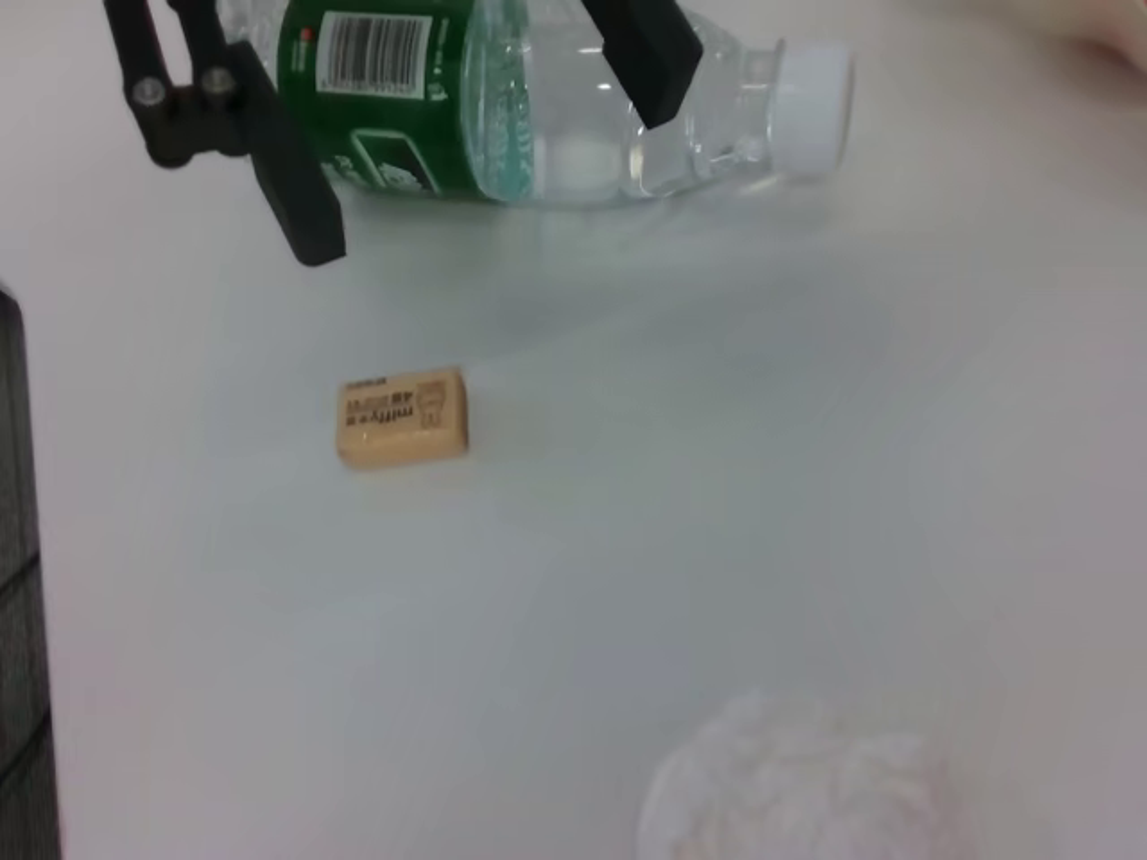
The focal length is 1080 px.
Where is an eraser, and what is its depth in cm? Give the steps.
Pixel: (404, 418)
Endpoints: (336, 429), (466, 410)
Size in the image = sqrt((466 - 336)**2 + (429 - 410)**2) = 131 px
Physical size ~ 3.4 cm
Depth = focal length * physical size / size in the image = 1080 * 3.4 / 131 = 28.0 cm
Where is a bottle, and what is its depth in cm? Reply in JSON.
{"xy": [540, 92], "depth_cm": 28.7}
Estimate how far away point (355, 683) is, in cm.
25.3
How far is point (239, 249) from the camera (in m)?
0.335
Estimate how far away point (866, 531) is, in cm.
25.3
